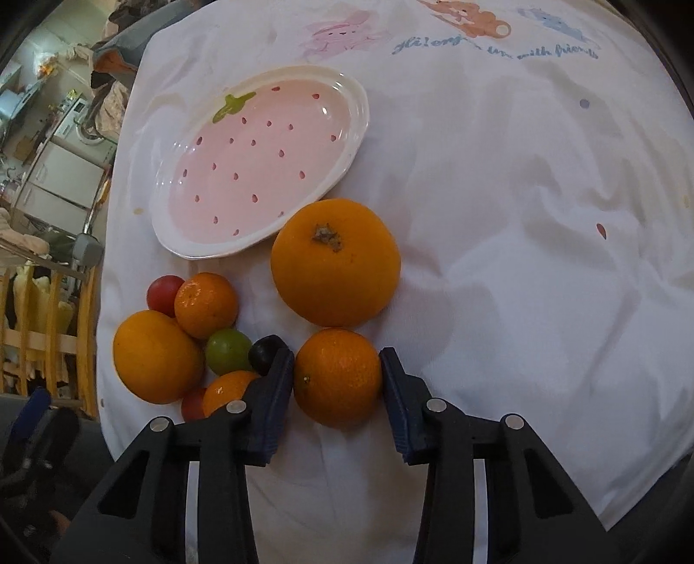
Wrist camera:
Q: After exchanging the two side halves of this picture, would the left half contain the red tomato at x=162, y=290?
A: no
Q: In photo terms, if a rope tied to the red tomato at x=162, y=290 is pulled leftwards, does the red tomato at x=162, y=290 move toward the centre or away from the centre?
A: away from the centre
